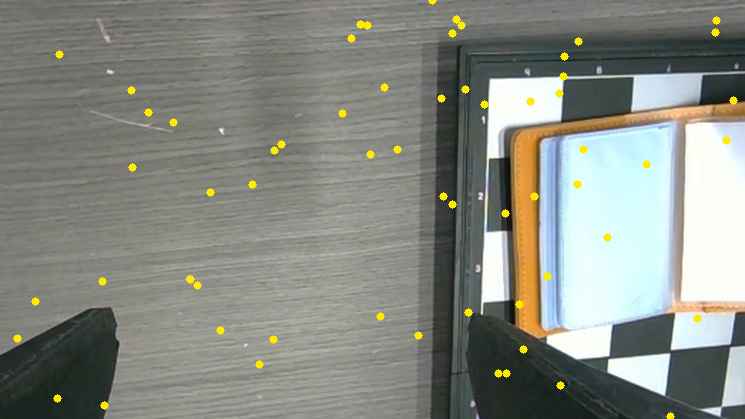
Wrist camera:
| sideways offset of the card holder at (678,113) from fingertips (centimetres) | right by 18 |
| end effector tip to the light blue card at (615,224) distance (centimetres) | 21 |
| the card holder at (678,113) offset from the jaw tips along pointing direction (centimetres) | 15 |
